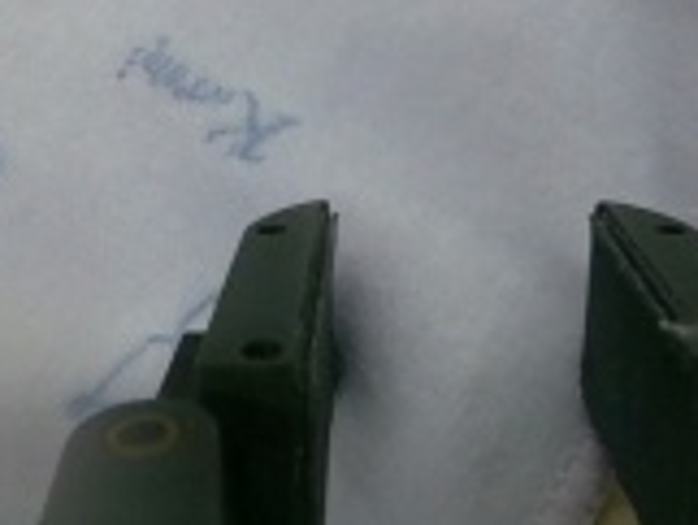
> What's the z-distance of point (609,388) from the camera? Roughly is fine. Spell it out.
Four inches.
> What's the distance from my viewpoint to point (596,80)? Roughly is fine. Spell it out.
Five inches.
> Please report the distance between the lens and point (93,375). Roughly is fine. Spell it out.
Five inches.
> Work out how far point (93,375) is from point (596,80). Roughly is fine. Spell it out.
Three inches.
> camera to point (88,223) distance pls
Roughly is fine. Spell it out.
Five inches.
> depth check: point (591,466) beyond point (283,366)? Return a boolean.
True
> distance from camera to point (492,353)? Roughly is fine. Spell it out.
Four inches.
